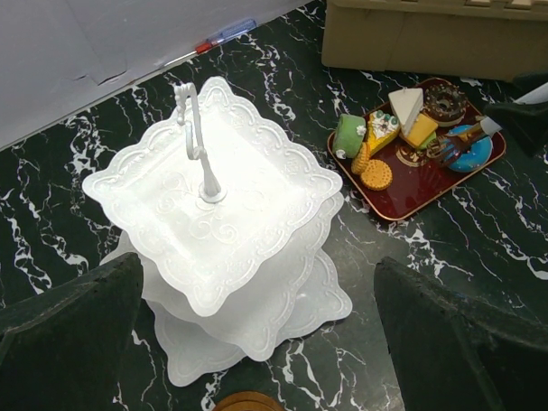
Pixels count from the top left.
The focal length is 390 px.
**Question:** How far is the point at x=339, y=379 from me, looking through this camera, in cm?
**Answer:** 48.7 cm

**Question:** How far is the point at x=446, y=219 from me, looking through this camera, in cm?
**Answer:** 57.0 cm

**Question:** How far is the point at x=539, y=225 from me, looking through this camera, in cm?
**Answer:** 56.8 cm

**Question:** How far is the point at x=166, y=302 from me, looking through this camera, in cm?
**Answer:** 37.7 cm

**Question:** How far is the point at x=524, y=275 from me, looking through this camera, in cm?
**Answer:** 54.0 cm

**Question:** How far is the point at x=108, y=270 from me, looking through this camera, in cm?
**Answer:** 11.9 cm

